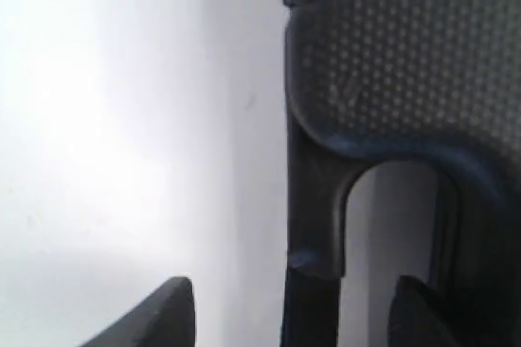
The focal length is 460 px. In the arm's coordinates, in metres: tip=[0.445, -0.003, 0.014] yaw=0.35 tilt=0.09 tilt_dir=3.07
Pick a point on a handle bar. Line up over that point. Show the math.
Handle bar: at (312, 237)
Where the gripper would land: (297, 330)
Offset right in the image ~ 0.003 m
Offset up in the image ~ 0.026 m
Image right, in the arm's axes = (cos(yaw), sin(yaw)) = (cos(0.35), sin(0.35)) = (0.939, 0.343)
Image up, in the arm's axes = (-sin(yaw), cos(yaw)) = (-0.343, 0.939)
Move = offset right * image right + offset up * image up = 0.003 * (0.939, 0.343) + 0.026 * (-0.343, 0.939) = (-0.006, 0.025) m
New position = tip + move = (0.445, -0.003) + (-0.006, 0.025) = (0.439, 0.022) m
Distance to move = sqrt((-0.006)**2 + 0.025**2) = 0.026 m
Lined up already (within 0.02 m)? 0.026 >= 0.02, so no
